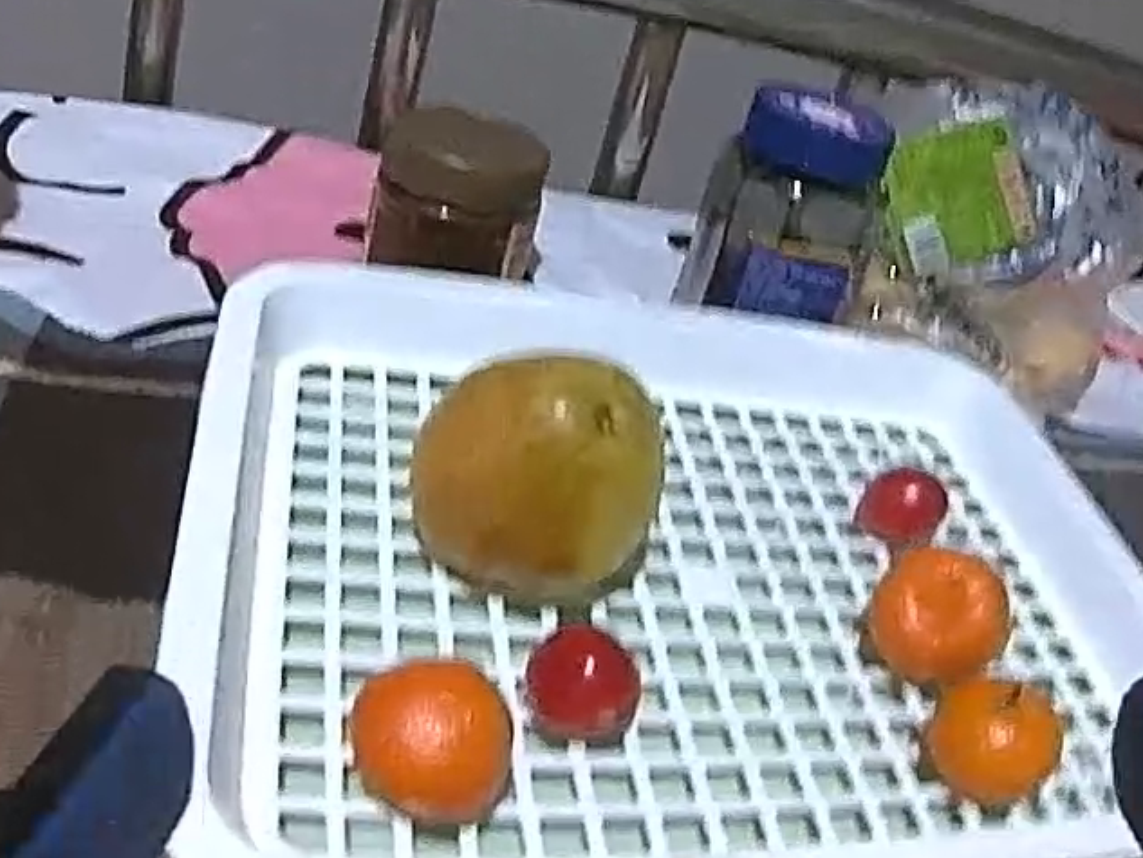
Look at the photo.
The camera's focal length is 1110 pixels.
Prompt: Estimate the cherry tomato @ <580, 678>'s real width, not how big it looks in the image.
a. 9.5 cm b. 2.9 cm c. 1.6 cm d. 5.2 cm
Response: b

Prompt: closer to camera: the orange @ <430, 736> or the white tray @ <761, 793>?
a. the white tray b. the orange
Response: b

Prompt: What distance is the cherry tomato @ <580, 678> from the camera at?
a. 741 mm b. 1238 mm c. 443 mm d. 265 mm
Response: d

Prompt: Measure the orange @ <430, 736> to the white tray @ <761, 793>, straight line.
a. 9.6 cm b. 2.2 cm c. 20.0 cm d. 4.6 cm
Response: a

